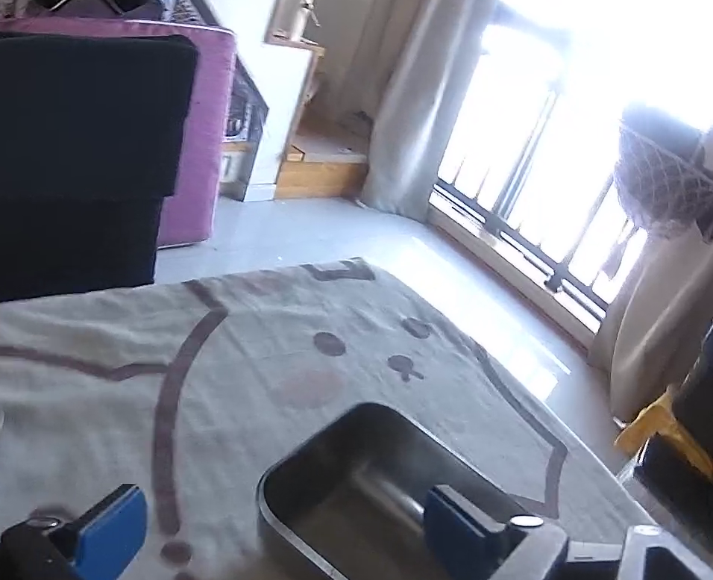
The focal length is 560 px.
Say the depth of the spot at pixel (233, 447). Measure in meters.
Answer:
0.290 meters
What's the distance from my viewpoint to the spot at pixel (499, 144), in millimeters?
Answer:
2599 millimeters
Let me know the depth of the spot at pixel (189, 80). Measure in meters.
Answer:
0.724 meters
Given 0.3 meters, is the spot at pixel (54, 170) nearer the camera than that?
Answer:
nope
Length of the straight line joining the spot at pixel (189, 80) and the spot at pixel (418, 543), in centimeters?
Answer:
67.7 centimeters
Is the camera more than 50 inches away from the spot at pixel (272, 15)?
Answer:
yep
